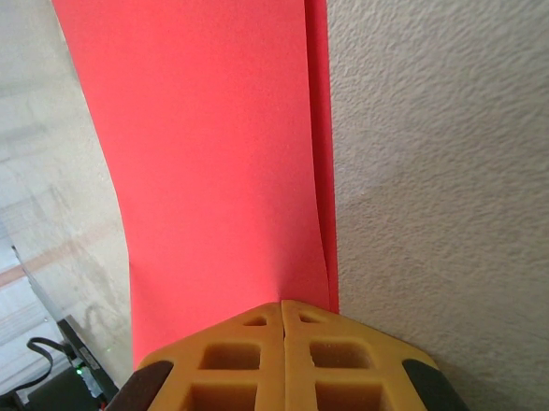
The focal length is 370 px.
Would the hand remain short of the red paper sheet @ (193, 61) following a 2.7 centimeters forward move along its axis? No.
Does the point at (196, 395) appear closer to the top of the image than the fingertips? No.
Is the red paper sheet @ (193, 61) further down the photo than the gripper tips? No.
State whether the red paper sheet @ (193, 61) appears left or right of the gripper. Left.
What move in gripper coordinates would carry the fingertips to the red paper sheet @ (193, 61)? Left: 2.1 centimeters; up: 6.1 centimeters; forward: 1.2 centimeters.
